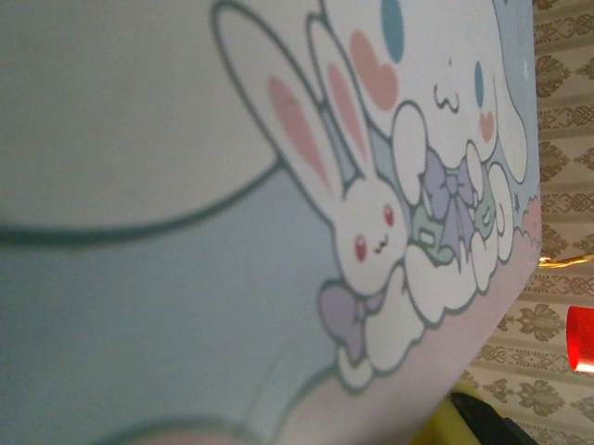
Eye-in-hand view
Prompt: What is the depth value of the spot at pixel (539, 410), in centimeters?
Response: 63.4 cm

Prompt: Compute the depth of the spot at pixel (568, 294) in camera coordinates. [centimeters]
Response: 60.4 cm

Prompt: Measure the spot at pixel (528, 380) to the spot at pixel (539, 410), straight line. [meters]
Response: 0.052 m

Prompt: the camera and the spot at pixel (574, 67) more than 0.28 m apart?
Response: yep

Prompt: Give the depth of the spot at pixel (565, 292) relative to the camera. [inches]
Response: 23.9 in

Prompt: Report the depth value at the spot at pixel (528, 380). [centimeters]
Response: 64.2 cm

